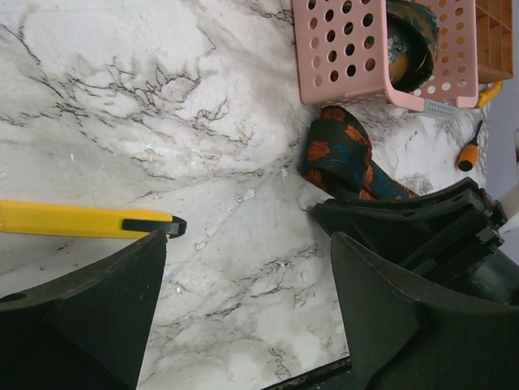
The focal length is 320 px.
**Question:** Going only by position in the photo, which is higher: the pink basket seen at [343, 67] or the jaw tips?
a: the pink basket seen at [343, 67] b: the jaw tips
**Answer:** a

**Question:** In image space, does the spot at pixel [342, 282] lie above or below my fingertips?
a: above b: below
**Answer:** b

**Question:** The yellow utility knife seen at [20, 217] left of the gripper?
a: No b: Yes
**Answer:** b

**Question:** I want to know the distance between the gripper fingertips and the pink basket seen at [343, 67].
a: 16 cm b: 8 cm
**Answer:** a

